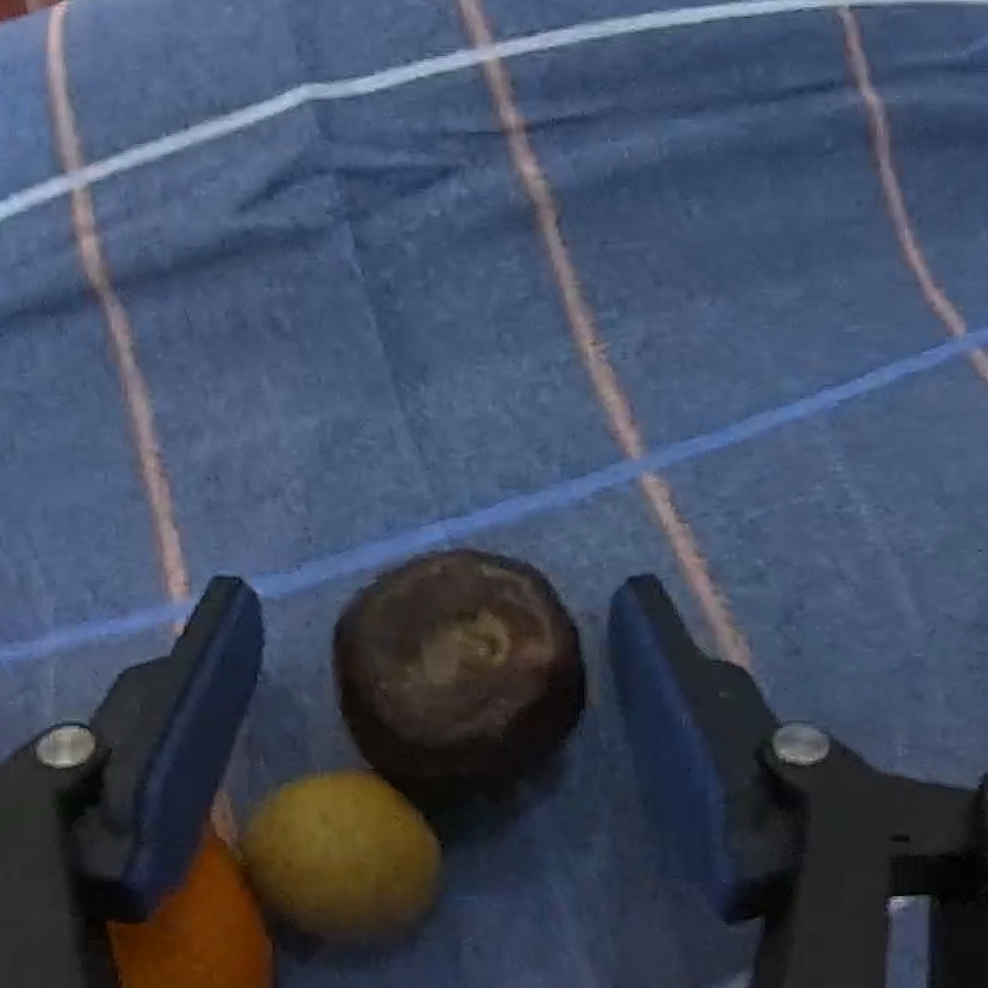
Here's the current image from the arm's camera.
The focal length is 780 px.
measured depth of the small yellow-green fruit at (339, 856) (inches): 3.5
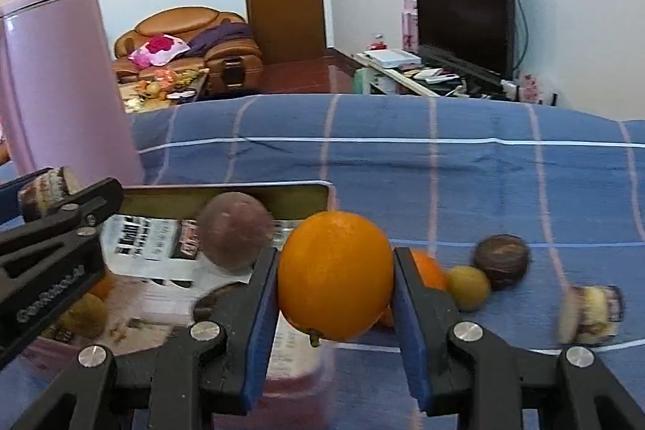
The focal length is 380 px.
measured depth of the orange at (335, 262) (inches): 3.9
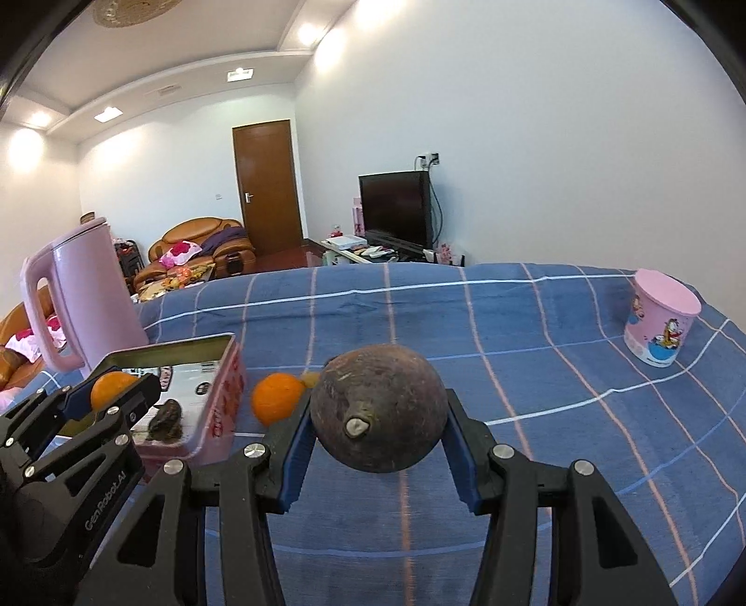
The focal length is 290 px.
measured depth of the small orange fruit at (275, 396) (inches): 7.9
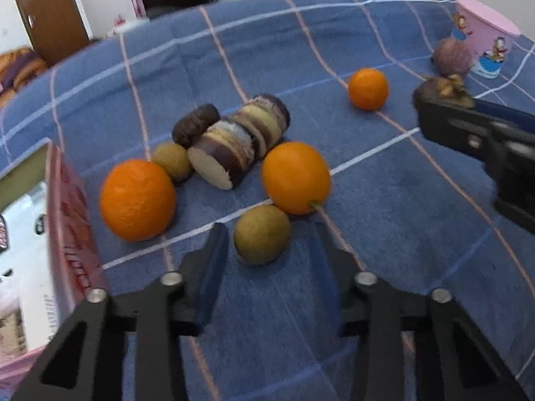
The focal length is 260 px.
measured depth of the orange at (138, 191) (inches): 4.8
